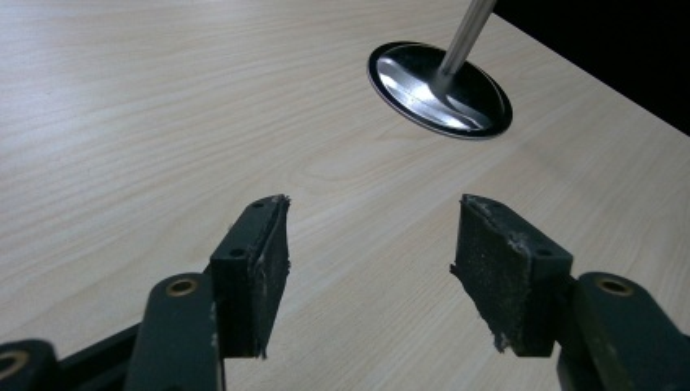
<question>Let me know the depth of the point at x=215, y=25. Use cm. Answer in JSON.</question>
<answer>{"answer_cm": 30.8}</answer>
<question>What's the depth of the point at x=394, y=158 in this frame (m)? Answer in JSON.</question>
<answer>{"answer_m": 0.260}</answer>
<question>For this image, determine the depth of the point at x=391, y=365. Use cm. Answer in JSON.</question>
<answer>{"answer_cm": 16.8}</answer>
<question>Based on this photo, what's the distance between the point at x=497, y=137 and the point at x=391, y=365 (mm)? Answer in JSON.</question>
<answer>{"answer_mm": 230}</answer>
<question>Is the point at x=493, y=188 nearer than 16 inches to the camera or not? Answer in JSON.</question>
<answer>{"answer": true}</answer>
